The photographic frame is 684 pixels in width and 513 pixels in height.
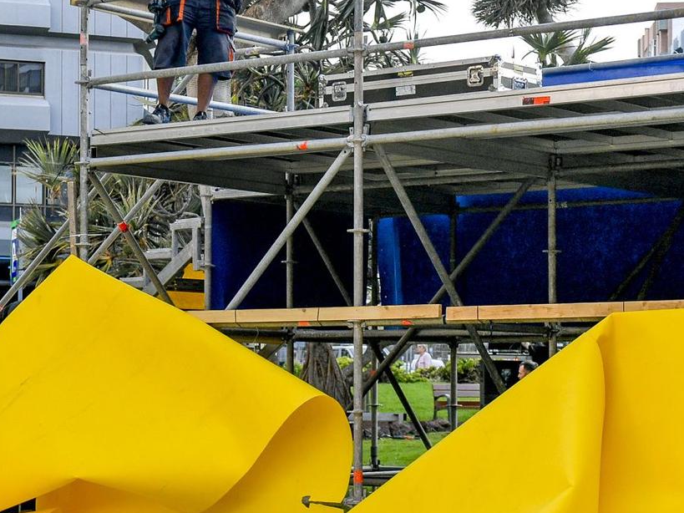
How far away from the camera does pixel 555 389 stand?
765cm

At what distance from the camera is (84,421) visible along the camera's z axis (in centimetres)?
968

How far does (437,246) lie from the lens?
46.5ft

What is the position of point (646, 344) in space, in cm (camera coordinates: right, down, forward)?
(145, 42, 772)

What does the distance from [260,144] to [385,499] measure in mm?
3721

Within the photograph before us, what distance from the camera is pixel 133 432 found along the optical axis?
9554mm

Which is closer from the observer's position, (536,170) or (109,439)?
(109,439)

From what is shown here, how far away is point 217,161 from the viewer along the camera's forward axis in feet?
39.5

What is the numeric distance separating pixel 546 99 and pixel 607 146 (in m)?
1.65

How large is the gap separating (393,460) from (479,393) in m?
14.0

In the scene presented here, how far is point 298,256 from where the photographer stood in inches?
558

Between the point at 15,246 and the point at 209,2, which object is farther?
the point at 15,246

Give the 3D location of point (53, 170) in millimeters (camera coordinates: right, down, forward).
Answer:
(-6318, -1900, 34668)

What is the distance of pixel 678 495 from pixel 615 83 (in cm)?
278

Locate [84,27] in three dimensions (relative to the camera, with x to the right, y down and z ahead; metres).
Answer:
(-1.90, -1.68, 11.69)

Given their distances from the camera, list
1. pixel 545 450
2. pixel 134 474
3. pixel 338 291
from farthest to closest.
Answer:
pixel 338 291, pixel 134 474, pixel 545 450

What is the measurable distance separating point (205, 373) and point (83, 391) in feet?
2.68

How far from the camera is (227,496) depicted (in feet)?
31.6

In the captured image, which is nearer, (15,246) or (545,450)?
(545,450)

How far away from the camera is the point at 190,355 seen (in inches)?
378

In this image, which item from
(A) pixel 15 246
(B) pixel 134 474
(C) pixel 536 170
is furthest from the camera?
(A) pixel 15 246

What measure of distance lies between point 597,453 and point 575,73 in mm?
4108

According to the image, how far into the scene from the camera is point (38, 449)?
971cm
